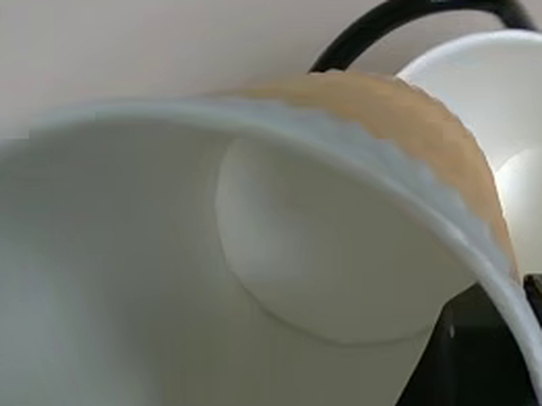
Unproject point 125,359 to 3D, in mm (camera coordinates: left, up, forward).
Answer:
(20, -22, 120)

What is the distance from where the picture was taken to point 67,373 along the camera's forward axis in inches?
4.18

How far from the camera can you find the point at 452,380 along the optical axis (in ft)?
0.217

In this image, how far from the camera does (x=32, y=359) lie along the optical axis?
9.9cm

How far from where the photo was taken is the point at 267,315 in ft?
0.501

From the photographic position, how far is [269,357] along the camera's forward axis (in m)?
0.147

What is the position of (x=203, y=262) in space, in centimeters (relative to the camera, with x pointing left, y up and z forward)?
(1.1, -1.0, 14.5)

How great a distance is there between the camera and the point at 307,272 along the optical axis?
0.149m

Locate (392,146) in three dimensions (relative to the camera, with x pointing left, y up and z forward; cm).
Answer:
(-1.1, 0.5, 7.1)

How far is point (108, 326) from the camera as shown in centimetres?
11.7

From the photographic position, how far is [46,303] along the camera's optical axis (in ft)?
0.332

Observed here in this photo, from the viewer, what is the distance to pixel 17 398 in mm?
97
